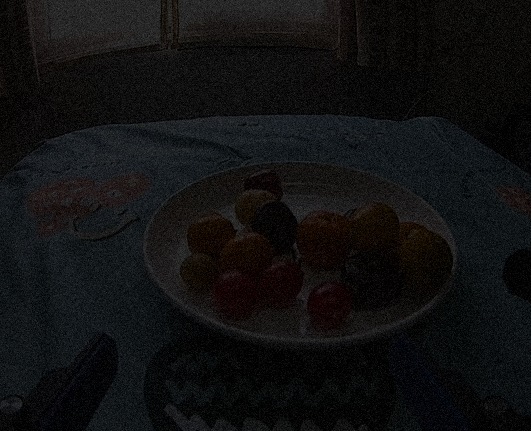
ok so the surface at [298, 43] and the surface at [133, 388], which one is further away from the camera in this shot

the surface at [298, 43]

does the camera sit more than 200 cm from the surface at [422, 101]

no

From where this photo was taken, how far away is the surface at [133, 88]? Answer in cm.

101.3 cm

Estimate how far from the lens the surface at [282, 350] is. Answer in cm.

19.9 cm

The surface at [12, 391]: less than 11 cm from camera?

no

